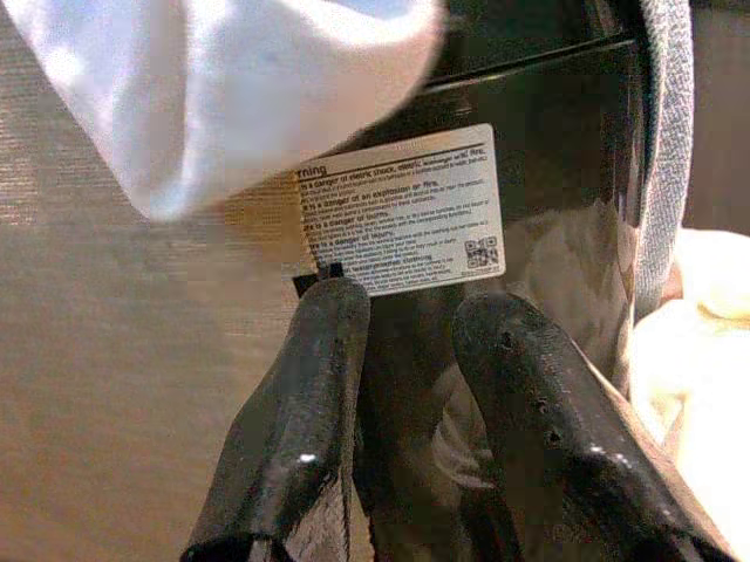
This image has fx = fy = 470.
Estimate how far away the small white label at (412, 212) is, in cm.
13.2
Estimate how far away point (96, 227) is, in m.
0.151
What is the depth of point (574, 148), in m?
0.122
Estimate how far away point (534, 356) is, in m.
0.067
